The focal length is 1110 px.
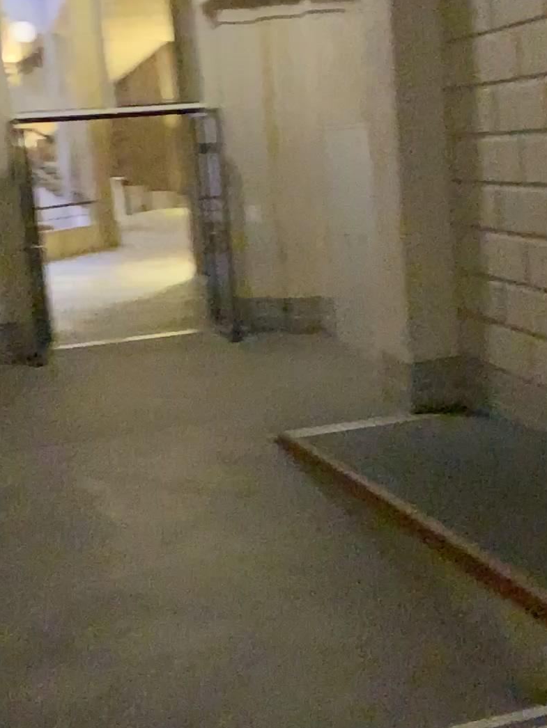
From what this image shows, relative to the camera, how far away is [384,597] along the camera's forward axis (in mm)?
4407

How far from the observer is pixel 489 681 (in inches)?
143

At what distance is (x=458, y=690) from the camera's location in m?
3.59

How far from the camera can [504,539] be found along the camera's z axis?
13.5ft

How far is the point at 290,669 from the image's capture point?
3.90 meters

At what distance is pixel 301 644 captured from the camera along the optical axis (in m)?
4.09
